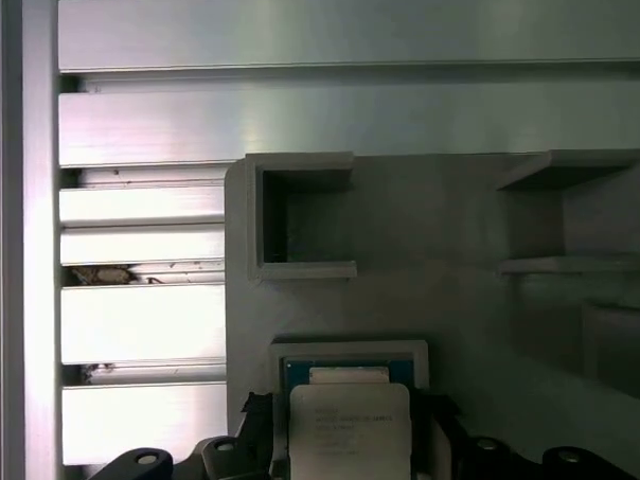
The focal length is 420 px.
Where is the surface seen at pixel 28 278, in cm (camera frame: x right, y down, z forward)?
(-11.9, 1.6, 16.9)

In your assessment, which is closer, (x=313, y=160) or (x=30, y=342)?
(x=313, y=160)

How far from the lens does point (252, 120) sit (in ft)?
0.57

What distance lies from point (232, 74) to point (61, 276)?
4.28 inches

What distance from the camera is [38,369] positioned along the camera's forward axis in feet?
0.55

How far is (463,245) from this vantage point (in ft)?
0.54

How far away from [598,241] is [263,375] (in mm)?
132

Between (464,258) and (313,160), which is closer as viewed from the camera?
(313,160)

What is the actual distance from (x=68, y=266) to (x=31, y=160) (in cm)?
4.6

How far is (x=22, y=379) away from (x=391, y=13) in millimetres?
214

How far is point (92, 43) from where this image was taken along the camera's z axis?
0.572ft

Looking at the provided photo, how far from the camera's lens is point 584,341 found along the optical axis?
0.537ft

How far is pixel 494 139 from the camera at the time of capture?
0.568 ft

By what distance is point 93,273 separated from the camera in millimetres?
174

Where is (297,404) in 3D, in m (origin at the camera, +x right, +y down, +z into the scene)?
(-0.008, 0.058, 0.146)

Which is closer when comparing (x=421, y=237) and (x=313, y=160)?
(x=313, y=160)

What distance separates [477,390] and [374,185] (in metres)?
0.09

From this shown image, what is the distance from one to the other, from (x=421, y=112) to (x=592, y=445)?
5.91 inches

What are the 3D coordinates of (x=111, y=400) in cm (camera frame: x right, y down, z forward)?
(-8.4, 6.4, 16.6)

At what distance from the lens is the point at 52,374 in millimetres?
167

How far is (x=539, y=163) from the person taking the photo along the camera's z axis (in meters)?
0.14
